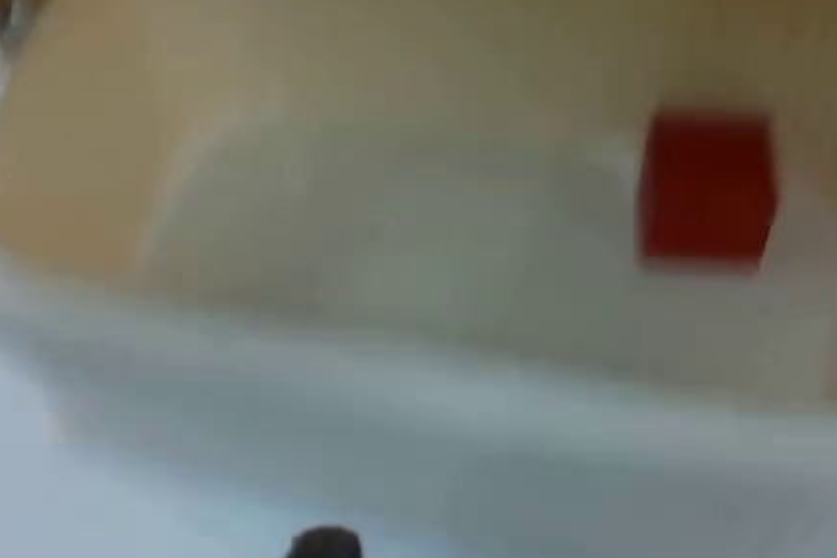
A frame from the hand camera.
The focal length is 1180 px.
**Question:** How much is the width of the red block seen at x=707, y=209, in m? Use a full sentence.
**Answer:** A grasp on the red block seen at x=707, y=209 requires a jaw opening of about 0.053 m.

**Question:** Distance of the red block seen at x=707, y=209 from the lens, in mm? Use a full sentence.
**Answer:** The z-distance from the camera to the red block seen at x=707, y=209 is 474 mm.

